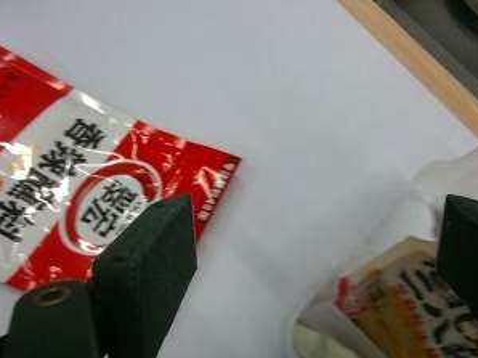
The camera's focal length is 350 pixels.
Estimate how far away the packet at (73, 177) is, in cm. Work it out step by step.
Actual size ≈ 15.7 cm
Endpoints: (21, 289), (107, 106)
Size in the image = √((107 - 21)² + (289 - 106)²) = 202 px
Distance from the camera = focal length × actual size / size in the image = 350 × 15.7 / 202 = 27.2 cm
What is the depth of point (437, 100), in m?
0.429
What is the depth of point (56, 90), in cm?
28.6
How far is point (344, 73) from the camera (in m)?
0.404
